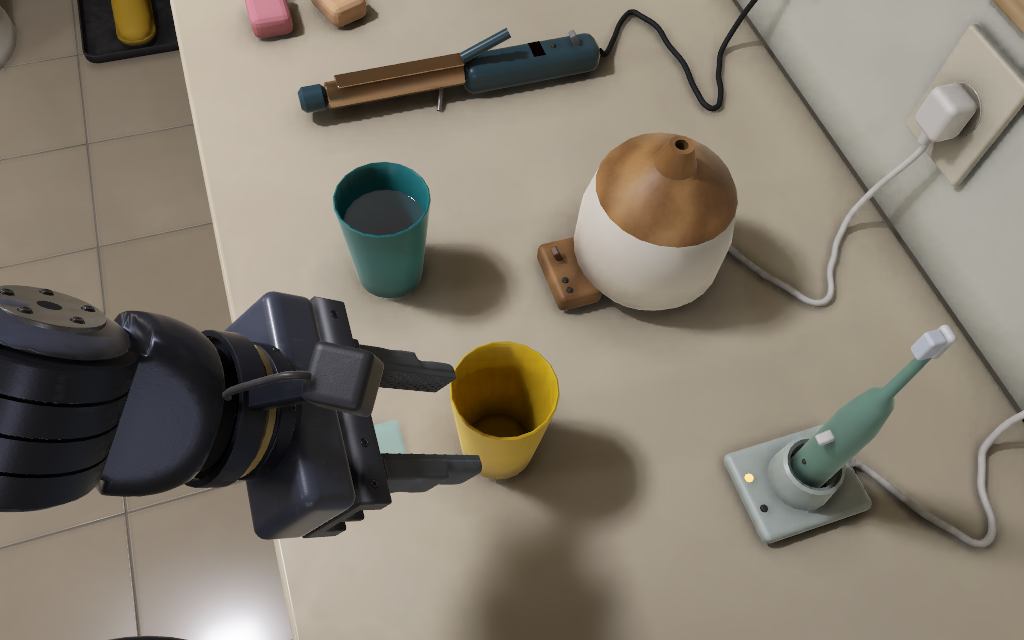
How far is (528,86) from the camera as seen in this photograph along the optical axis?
0.817 m

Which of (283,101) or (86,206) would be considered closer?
(283,101)

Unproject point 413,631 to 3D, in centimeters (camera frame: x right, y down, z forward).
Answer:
(-6.5, 20.6, 54.8)

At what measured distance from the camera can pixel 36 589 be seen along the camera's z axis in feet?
4.583

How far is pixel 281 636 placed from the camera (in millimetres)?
1384

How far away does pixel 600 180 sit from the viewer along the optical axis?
627 millimetres

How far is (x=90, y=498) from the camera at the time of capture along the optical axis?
1482 millimetres

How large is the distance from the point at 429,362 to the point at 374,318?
0.655ft

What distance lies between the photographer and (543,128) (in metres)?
0.789

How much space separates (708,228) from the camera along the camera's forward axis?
0.605m

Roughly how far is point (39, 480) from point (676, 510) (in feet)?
1.411

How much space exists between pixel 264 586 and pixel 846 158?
3.772 feet

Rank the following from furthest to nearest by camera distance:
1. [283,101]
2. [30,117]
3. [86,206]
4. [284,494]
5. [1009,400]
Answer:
[30,117], [86,206], [283,101], [1009,400], [284,494]

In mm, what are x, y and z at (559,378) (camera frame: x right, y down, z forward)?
(37, 46, 652)

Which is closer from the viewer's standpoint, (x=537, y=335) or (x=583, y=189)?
(x=537, y=335)

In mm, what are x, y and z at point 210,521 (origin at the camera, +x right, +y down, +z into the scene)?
(-537, 359, 1474)

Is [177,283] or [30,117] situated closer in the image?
[177,283]

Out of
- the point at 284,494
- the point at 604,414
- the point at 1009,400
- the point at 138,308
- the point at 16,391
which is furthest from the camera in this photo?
the point at 138,308

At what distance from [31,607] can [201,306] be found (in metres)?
0.621

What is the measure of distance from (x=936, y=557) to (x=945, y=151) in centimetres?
31.5

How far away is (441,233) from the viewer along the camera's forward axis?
0.718m

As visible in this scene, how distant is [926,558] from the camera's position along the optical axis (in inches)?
23.46

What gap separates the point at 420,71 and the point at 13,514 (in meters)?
1.200
